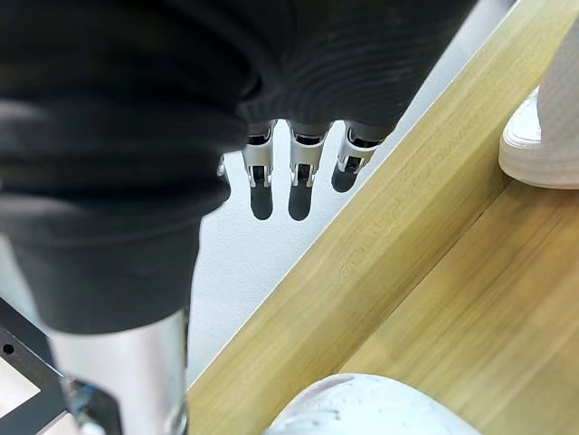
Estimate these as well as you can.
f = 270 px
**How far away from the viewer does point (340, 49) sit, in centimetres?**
4.6 centimetres.

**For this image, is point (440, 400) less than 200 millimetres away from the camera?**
Yes.

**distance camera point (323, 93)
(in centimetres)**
5.8 centimetres.

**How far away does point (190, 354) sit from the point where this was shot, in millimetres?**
240 millimetres.

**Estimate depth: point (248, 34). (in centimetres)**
3.9 centimetres.

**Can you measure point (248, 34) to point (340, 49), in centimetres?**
1.6 centimetres.

